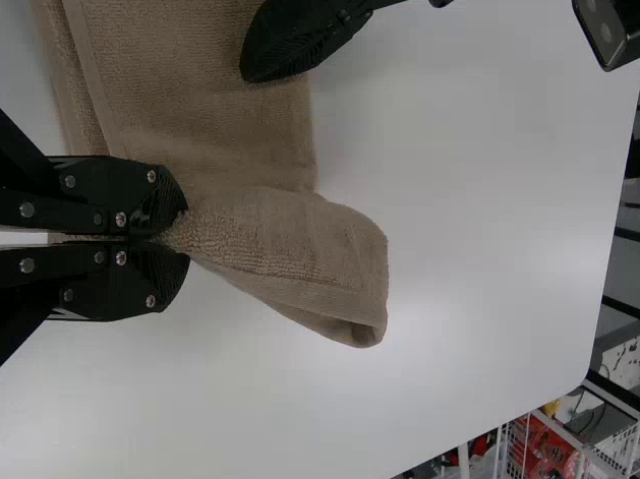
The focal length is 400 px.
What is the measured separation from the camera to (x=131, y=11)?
10.18 inches

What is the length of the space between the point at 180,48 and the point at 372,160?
190 mm

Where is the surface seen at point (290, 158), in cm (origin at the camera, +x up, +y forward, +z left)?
(6.8, 33.7, 2.5)

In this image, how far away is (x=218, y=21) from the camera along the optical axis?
282mm

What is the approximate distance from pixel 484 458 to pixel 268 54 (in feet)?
6.515

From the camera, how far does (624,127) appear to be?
0.513 meters

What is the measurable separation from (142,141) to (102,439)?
0.264m

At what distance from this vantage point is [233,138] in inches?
12.22

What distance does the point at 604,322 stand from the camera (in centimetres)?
220.2

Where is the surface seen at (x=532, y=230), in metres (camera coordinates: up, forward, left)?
(0.012, 0.499, -0.267)

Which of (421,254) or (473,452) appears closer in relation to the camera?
(421,254)

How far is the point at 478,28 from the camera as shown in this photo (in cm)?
38.7

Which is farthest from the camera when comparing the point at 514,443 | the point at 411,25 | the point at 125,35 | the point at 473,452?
the point at 473,452

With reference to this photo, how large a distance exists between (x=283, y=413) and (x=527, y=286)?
0.351m

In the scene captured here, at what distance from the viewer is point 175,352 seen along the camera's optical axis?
0.358 meters

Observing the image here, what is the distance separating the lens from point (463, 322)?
0.495 metres

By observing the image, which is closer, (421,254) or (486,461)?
(421,254)

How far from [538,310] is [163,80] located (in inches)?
21.07

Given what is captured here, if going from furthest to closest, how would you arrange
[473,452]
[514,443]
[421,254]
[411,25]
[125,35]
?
[473,452] → [514,443] → [421,254] → [411,25] → [125,35]

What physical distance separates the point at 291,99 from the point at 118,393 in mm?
291

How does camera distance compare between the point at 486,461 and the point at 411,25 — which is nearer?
the point at 411,25

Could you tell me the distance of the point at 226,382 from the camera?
38.6cm

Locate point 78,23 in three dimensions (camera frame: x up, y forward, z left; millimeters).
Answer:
(135, 249, 150)
